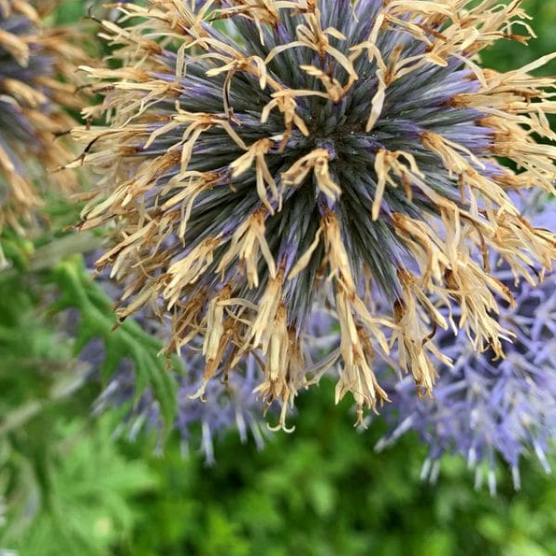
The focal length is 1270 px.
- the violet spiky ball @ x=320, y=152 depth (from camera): 5.3in.
